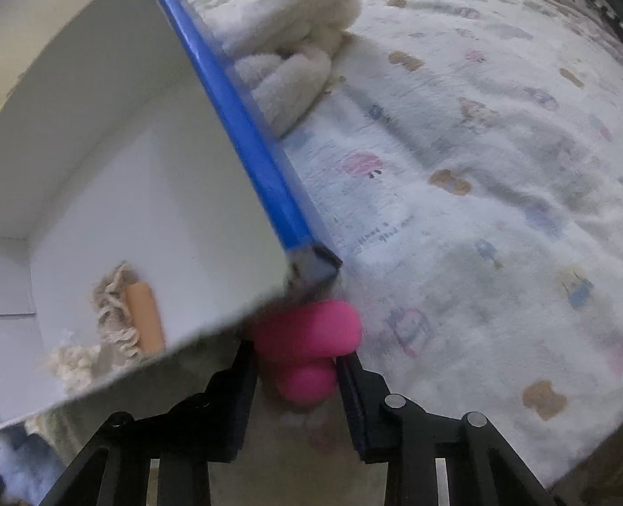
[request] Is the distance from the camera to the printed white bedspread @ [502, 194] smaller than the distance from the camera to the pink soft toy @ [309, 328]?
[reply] no
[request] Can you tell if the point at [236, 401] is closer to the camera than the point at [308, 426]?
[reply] yes
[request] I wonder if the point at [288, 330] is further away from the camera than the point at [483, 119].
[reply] no
